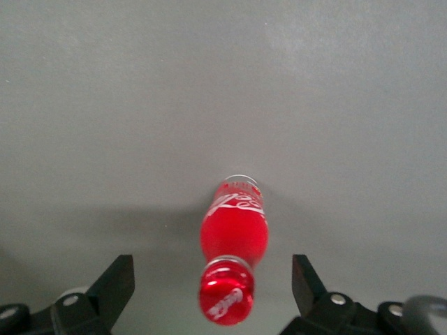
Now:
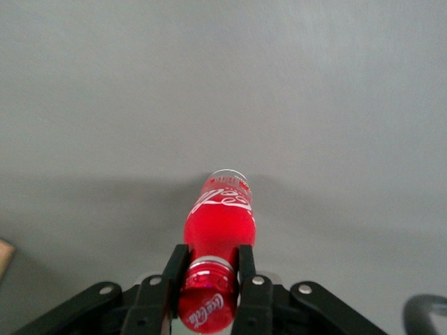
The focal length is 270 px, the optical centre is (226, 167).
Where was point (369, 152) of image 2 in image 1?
[384, 95]
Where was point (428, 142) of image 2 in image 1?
out of view
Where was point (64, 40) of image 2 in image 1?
out of view
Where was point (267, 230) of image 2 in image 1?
[263, 199]
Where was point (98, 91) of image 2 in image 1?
[58, 34]
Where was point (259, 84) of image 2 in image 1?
[244, 16]
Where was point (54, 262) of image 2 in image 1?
[12, 246]
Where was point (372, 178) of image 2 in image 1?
[391, 128]
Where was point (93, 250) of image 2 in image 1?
[57, 230]
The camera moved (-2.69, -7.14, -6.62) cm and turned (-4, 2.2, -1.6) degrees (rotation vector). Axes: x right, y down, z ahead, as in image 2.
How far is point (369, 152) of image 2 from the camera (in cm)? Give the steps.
Same point in image 1: (384, 95)
Lens distortion: small
With the camera's turn undone = (384, 95) rotated by (4, -2.2, 1.6) degrees = (376, 81)
Shift in y = 81 - 152 = -71 px
Pixels from centre = 81 - 167 = -86 px
Depth = (focal length * move down - pixels from centre * move ahead) / shift = (270 * (-7.14) - (-86) * (-6.62)) / (-71) = (-1927.8 - 569.32) / (-71) = -2497.12 / (-71) = 35.2 cm
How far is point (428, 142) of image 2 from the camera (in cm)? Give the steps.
Same point in image 1: out of view, so can't triangulate
Depth by eye: about 34.1 cm
